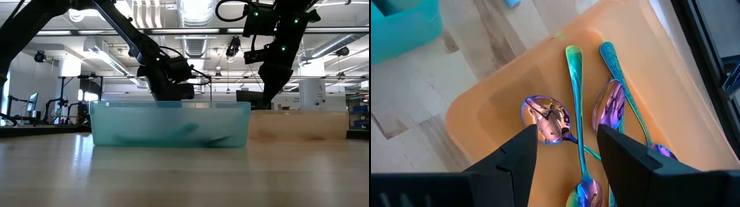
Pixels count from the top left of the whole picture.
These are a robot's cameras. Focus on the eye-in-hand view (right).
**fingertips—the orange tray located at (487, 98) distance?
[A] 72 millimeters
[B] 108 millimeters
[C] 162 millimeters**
B

